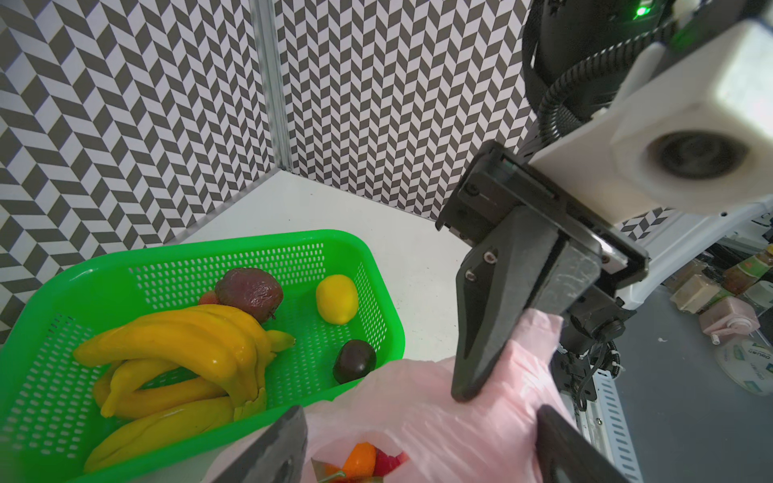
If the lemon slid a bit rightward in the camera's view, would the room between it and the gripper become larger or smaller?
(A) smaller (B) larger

A

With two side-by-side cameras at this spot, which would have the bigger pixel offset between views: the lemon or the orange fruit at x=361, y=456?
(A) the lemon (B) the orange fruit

B

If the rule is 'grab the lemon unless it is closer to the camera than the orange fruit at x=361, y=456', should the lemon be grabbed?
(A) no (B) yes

B

